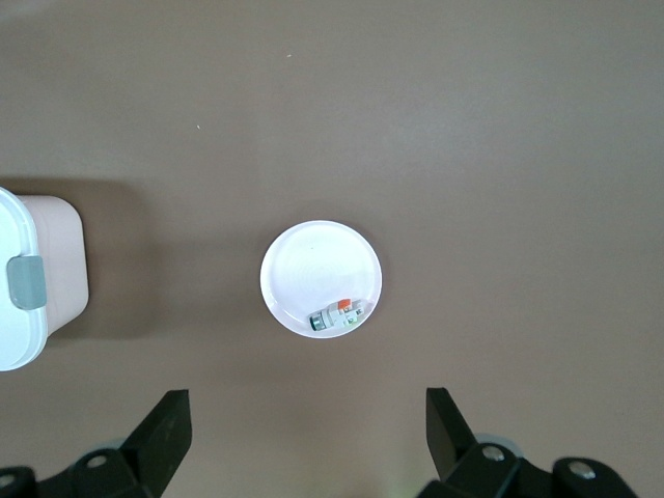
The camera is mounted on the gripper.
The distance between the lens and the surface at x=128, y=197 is 616 mm.
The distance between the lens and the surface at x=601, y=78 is 563 mm.
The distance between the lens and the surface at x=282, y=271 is 622 mm.
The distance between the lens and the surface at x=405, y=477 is 687 mm.
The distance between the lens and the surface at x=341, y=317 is 613 mm.
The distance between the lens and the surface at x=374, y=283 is 618 mm.
